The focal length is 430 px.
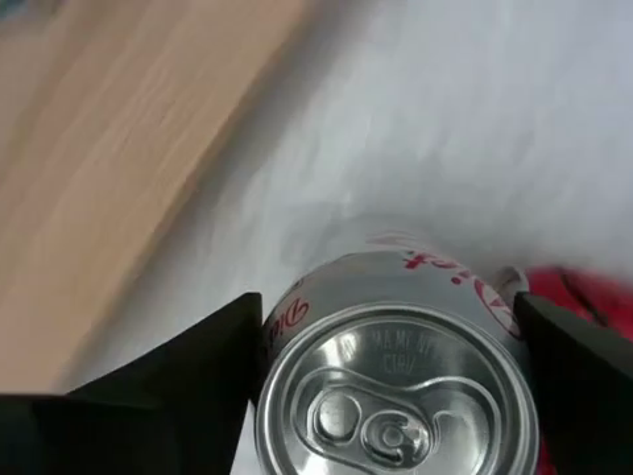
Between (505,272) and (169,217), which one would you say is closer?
(169,217)

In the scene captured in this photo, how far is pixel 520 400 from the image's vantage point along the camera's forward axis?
7.7 cm

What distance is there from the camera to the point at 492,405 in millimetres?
77

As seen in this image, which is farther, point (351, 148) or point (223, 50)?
point (351, 148)

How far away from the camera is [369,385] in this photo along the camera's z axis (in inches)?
3.13

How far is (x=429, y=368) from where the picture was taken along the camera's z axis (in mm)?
78

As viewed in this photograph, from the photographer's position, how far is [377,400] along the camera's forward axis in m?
0.080

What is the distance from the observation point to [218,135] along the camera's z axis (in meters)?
0.156

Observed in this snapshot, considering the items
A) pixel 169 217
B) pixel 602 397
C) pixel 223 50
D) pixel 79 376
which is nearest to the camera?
pixel 602 397

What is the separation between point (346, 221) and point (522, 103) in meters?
0.091

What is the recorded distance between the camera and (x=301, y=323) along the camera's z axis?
82 millimetres

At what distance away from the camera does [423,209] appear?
19.1 centimetres

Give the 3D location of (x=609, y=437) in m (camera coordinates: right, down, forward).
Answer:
(0.044, 0.030, 0.062)

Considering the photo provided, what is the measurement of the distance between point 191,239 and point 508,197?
147mm

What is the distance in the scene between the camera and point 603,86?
0.173 metres

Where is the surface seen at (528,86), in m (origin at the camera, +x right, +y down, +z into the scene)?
(0.089, -0.064, 0.177)

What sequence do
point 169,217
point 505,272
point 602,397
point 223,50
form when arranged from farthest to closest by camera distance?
point 505,272 → point 169,217 → point 223,50 → point 602,397

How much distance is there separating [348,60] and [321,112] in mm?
25

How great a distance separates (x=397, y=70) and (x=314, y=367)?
0.478 feet

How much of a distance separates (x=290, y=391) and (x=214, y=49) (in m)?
0.120

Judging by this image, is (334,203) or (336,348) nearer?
(336,348)

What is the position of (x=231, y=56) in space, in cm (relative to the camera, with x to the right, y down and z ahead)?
(-2.9, -6.3, 14.8)
